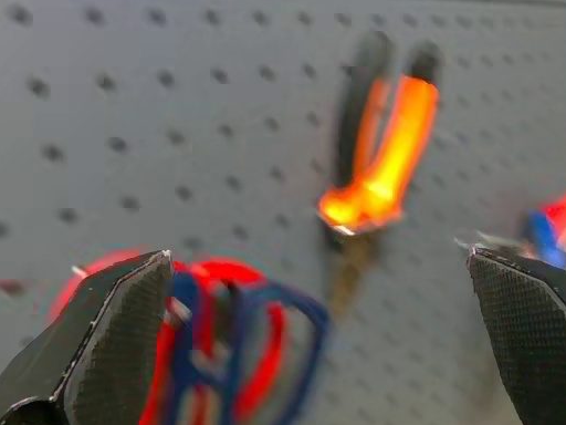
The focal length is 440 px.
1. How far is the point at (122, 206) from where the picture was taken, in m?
The point at (122, 206) sits about 0.196 m away.
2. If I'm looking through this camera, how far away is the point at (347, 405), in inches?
Roughly 11.6 in from the viewpoint.
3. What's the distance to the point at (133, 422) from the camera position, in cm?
That's 7.5 cm.
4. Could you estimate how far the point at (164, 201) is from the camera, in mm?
Maybe 206 mm.
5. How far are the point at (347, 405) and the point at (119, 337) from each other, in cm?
Best guess: 26.0 cm.
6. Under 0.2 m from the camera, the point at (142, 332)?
yep
